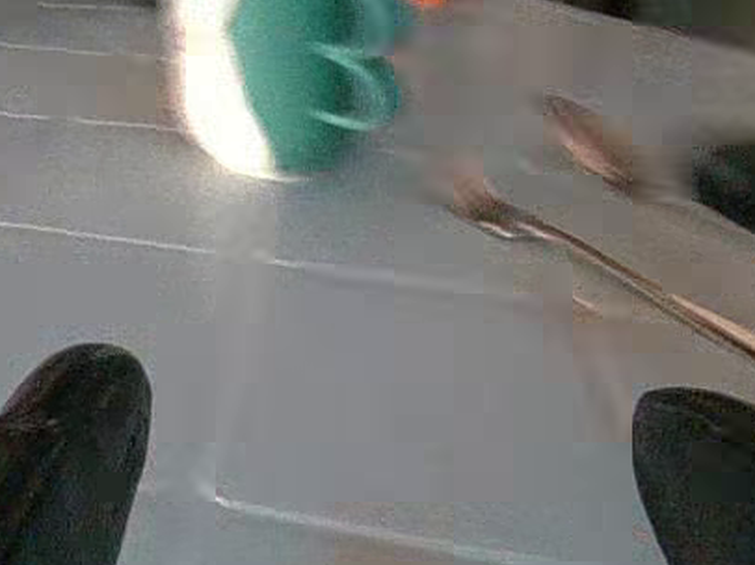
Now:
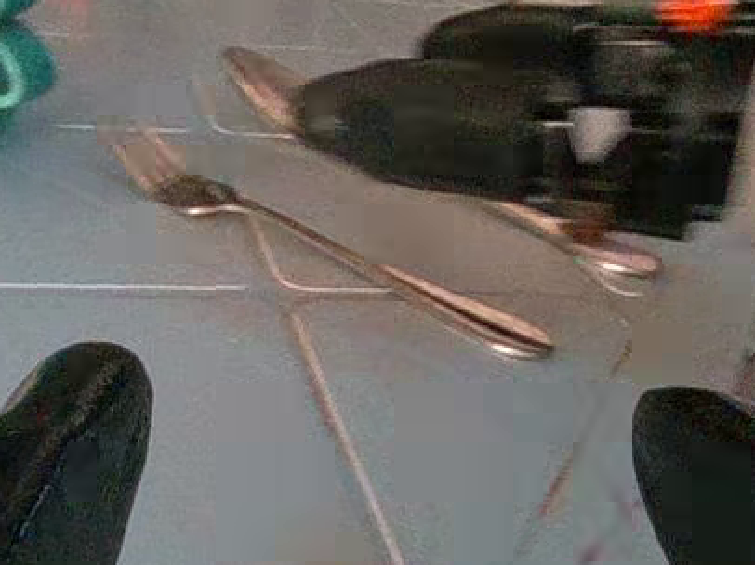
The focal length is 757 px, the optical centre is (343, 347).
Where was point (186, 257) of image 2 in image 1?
[491, 268]
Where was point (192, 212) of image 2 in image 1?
[500, 233]
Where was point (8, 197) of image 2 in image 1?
[344, 204]
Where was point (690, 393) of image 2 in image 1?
on the gripper
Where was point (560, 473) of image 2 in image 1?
out of view
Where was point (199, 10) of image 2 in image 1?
[515, 65]
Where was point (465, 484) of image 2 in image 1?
hidden
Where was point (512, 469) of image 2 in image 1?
out of view
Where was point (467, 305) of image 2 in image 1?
out of view
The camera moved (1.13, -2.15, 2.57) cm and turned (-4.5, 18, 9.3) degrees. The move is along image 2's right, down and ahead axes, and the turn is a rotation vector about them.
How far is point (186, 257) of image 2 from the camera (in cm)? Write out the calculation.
Match in image 1: (491, 268)
Lens distortion: small
Corrected for the turn = (491, 268) rotated by (4.5, -18, -9.3) degrees = (232, 204)
Shift in y = 204 - 257 = -53 px
Pixels from centre = 204 - 347 = -143 px
Depth = (focal length · move down - pixels from centre · move ahead) / shift = (757 · (-2.15) - (-143) · 2.57) / (-53) = (-1627.55 - (-367.51)) / (-53) = -1260.04 / (-53) = 23.8 cm
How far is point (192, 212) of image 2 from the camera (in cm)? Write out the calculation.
Match in image 1: (500, 233)
Lens distortion: small
Corrected for the turn = (500, 233) rotated by (4.5, -18, -9.3) degrees = (236, 168)
Shift in x = 236 - 192 = 44 px
Pixels from centre = 236 - 343 = -107 px
Depth = (focal length · move right - pixels from centre · move ahead) / shift = (757 · 1.13 - (-107) · 2.57) / 44 = (855.41 - (-274.99)) / 44 = 1130.4 / 44 = 25.7 cm
